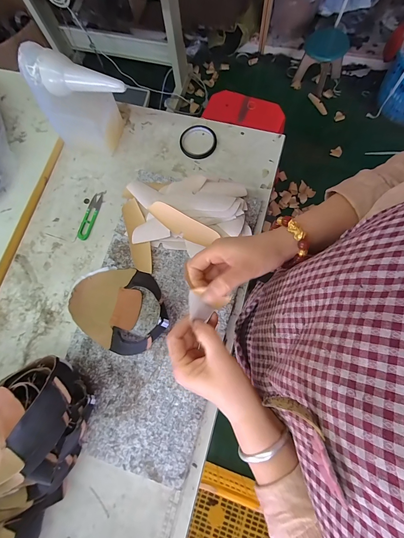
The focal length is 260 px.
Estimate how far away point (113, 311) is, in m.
0.488
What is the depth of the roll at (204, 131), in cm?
63.9
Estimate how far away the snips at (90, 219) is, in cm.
61.2
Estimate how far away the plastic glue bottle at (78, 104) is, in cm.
55.9
